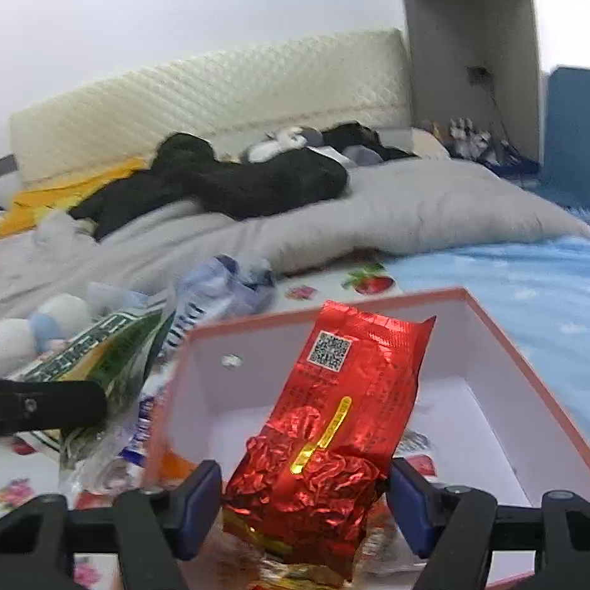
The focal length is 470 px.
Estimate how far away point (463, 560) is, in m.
0.07
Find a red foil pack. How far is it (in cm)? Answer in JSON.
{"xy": [305, 484], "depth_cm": 13.1}
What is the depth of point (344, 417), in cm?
14.6
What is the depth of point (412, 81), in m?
1.75
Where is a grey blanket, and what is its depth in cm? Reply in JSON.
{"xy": [407, 206], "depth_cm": 81.1}
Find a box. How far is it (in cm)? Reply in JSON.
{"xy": [504, 439], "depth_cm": 40.5}
